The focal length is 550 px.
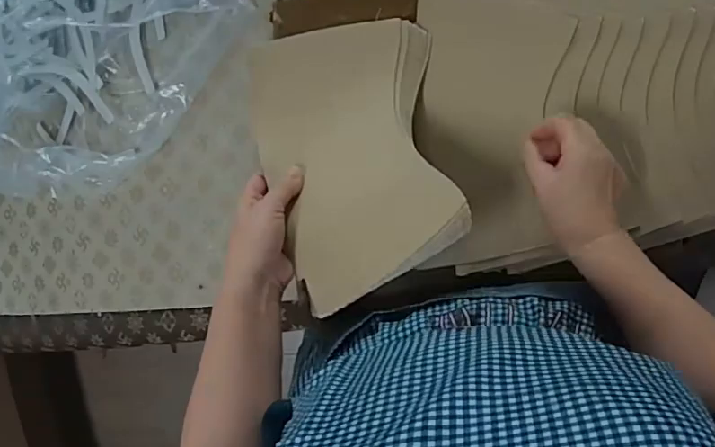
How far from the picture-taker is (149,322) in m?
0.63

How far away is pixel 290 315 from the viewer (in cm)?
59.4

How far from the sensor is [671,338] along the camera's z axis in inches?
14.50

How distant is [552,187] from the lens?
434 millimetres

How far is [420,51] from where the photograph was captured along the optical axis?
1.739ft

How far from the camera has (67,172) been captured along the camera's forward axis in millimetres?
621

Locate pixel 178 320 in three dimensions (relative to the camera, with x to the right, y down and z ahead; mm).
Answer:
(-214, 112, 617)

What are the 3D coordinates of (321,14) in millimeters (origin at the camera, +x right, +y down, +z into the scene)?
(-45, -218, 556)

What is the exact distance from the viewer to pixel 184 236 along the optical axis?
60.6cm

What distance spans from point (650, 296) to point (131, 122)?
0.58 m

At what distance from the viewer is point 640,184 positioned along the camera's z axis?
500mm

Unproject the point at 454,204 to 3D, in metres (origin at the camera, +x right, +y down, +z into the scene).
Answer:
(0.078, -0.016, 0.439)

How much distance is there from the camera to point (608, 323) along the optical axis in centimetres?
42.3
